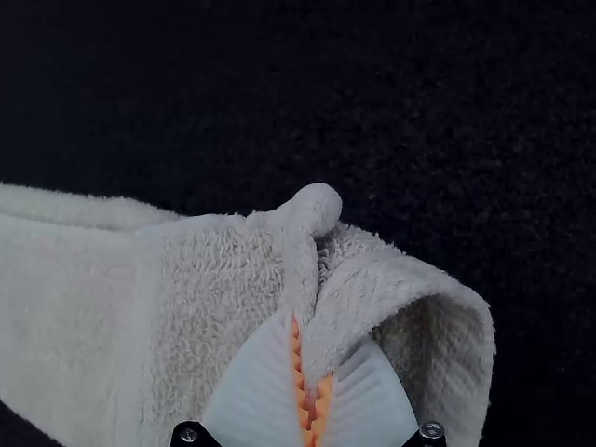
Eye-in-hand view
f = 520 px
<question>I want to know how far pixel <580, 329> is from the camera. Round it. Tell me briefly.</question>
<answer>Pixel <580, 329> sits about 0.13 m away.</answer>
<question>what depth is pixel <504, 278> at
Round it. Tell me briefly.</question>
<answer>Looks like 0.14 m.</answer>
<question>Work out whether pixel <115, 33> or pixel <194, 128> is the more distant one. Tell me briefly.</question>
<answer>That's pixel <115, 33>.</answer>
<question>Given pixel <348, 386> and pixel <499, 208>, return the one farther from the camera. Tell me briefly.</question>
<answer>My answer is pixel <499, 208>.</answer>
